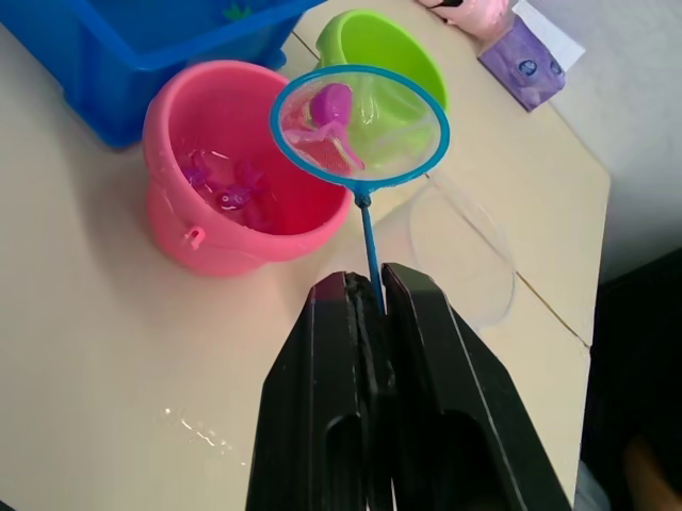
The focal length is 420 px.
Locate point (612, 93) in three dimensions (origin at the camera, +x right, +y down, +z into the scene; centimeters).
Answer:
(44.6, -26.2, 67.8)

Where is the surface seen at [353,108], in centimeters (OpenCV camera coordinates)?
(0.5, -6.3, 18.3)

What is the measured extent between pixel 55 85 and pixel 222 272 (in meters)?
0.154

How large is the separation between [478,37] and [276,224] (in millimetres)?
529

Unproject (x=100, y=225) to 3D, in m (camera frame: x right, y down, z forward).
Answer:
(-0.138, -0.016, 0.238)

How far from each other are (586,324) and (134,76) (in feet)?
1.750

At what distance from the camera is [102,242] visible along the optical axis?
0.235 meters

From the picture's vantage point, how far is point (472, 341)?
0.066 meters

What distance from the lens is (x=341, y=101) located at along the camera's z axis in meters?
0.183

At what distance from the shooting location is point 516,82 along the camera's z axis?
0.627 m

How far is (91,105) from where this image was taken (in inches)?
9.70

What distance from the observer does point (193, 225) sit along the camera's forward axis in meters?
0.201

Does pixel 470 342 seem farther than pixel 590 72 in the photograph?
No

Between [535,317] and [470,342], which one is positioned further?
[535,317]

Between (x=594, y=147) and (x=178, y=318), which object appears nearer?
(x=178, y=318)

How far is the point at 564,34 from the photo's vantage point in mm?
635

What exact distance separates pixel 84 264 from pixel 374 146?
0.170 m

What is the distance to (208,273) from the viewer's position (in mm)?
256

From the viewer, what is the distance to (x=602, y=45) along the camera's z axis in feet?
2.092

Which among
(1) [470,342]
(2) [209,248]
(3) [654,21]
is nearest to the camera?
(1) [470,342]

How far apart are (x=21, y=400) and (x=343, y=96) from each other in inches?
8.00

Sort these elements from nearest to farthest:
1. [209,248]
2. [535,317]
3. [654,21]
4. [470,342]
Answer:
[470,342], [209,248], [535,317], [654,21]

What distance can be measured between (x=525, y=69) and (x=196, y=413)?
631 millimetres
